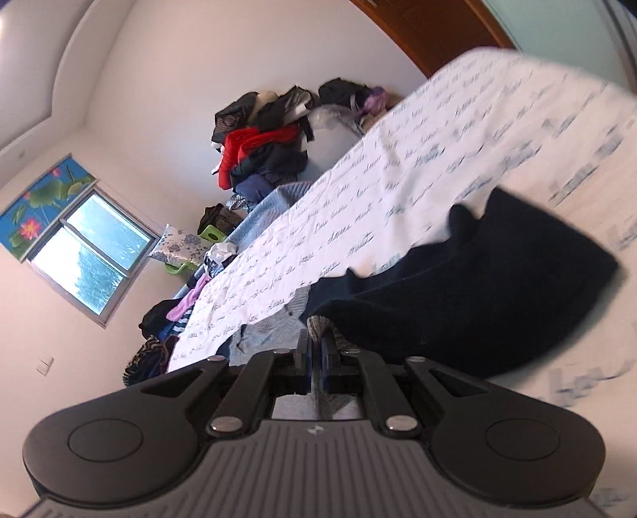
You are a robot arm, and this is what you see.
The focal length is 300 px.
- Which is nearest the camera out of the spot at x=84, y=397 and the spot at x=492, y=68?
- The spot at x=492, y=68 is closer to the camera.
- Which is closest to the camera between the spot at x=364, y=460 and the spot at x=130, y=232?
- The spot at x=364, y=460 is closer.
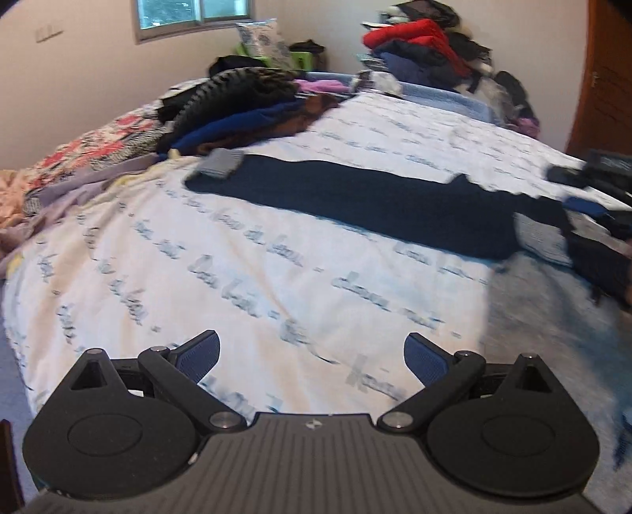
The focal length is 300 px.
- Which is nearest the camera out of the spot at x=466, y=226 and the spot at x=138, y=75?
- The spot at x=466, y=226 is closer to the camera.
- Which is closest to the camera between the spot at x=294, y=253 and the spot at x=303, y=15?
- The spot at x=294, y=253 is closer.
